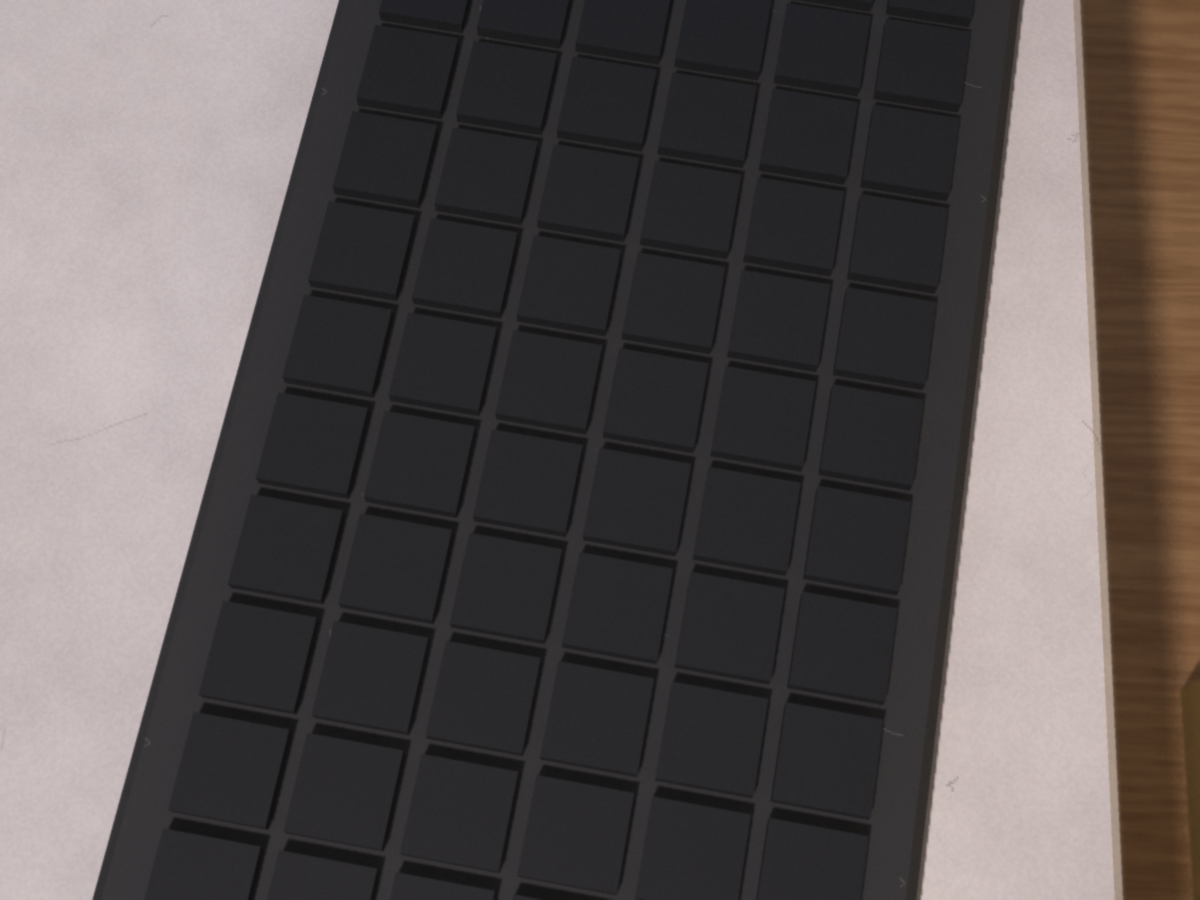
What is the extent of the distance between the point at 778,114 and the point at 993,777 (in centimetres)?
12.6

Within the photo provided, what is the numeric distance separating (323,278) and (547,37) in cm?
6.4

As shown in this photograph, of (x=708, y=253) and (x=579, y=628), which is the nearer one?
(x=579, y=628)

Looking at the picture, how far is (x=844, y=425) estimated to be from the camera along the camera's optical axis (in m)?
0.294

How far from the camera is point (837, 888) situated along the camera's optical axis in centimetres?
26.8

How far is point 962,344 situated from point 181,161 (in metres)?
0.153

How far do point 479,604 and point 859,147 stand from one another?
0.112 meters

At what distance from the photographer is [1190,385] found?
1.230m

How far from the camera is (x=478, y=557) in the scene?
28.5 centimetres

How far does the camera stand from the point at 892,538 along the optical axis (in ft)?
0.941

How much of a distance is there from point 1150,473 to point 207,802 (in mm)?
1042

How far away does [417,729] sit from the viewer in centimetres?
27.9

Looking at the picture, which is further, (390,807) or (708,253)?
(708,253)

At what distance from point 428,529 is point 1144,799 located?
37.63 inches

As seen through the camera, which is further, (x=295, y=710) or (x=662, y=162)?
(x=662, y=162)

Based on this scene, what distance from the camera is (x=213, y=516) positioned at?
11.45 inches

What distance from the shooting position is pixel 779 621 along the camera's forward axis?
0.282m

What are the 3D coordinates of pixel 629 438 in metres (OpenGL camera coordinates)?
(0.005, 0.002, -0.294)

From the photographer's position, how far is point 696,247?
0.305 metres

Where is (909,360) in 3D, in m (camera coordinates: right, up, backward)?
(0.054, 0.016, -0.298)

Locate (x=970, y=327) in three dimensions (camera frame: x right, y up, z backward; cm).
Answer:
(6.6, 2.2, -30.3)
